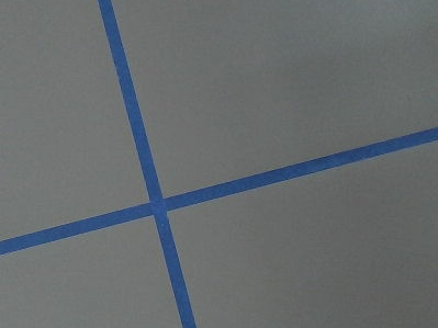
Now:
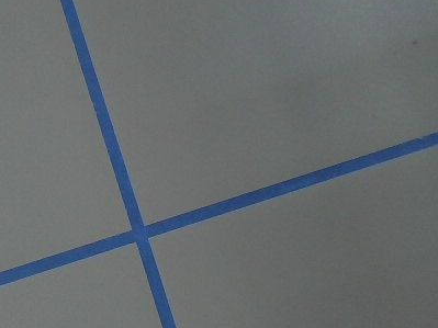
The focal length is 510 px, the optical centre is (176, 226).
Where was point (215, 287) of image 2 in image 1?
[234, 267]
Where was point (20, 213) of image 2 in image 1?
[34, 178]
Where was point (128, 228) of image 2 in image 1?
[147, 200]
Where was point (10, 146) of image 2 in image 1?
[27, 108]
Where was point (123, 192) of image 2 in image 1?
[143, 162]
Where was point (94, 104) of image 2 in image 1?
[118, 69]
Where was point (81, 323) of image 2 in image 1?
[93, 295]
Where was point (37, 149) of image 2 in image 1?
[56, 113]
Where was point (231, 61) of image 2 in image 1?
[262, 32]
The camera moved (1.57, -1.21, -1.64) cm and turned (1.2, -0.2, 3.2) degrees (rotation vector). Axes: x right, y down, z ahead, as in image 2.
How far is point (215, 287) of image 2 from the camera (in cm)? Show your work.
Same point in image 1: (234, 267)
Lens distortion: small
Without the rotation = (234, 267) rotated by (-1.2, 0.2, -3.2) degrees = (238, 274)
Shift in x = 238 - 215 = 23 px
Pixels from centre = 238 - 176 = 62 px
Depth = (focal length * move right - pixels from centre * move ahead) / shift = (510 * 1.57 - 62 * (-1.64)) / 23 = (800.7 - (-101.68)) / 23 = 902.38 / 23 = 39.2 cm
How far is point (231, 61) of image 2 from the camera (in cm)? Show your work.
Same point in image 1: (262, 32)
Lens distortion: small
Without the rotation = (262, 32) rotated by (-1.2, 0.2, -3.2) degrees = (253, 40)
Shift in x = 253 - 231 = 22 px
Pixels from centre = 253 - 176 = 77 px
Depth = (focal length * move right - pixels from centre * move ahead) / shift = (510 * 1.57 - 77 * (-1.64)) / 22 = (800.7 - (-126.28)) / 22 = 926.98 / 22 = 42.1 cm
